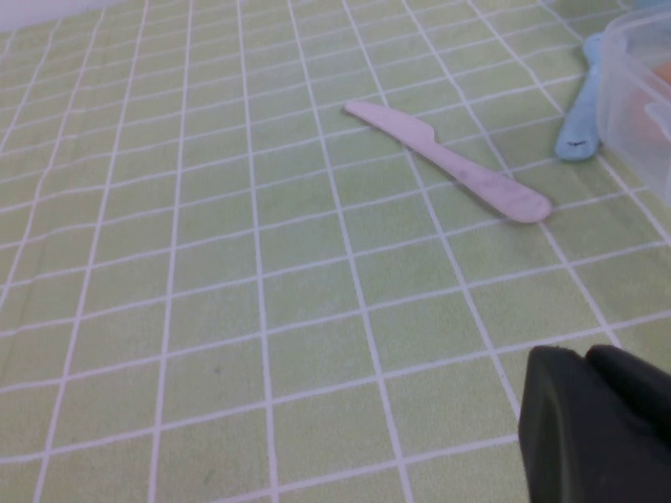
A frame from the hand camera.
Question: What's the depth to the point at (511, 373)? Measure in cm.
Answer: approximately 28.0 cm

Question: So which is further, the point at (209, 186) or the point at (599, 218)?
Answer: the point at (209, 186)

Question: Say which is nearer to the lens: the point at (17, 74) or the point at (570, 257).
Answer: the point at (570, 257)

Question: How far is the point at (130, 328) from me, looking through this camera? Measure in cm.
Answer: approximately 35.2 cm

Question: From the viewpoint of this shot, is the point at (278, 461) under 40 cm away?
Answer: yes

